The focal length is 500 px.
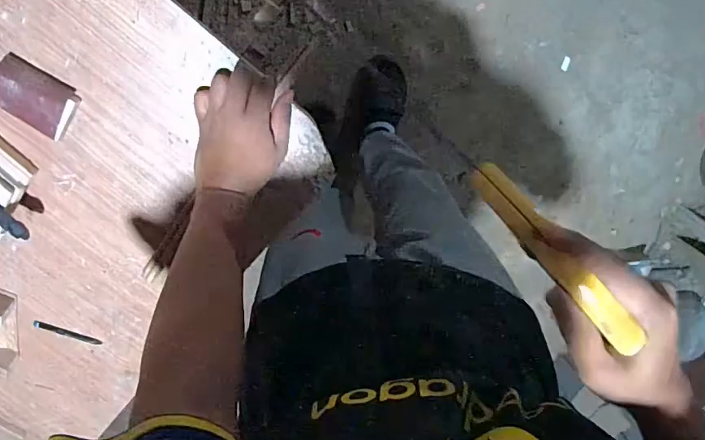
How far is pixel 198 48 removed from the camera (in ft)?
1.569

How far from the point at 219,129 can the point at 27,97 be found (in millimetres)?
228

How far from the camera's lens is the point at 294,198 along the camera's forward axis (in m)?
0.564

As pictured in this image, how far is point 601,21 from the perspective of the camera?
1261mm

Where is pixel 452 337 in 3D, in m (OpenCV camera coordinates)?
(0.092, 0.109, 0.448)

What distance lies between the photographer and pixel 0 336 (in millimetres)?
580

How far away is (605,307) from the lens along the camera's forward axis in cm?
25.5

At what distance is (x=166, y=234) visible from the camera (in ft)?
1.841

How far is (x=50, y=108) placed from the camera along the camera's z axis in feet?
1.508

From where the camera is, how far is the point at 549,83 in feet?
4.384

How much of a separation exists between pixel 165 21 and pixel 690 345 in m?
1.993

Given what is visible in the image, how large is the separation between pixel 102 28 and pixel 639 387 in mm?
572

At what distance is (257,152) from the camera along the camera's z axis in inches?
19.10

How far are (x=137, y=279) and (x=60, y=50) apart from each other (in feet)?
0.947

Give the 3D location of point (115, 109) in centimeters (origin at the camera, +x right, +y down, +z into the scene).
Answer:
(-26.2, -12.1, 49.7)

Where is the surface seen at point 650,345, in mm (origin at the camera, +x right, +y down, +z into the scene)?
(173, 74, 248)

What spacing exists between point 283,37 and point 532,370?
101.8 cm
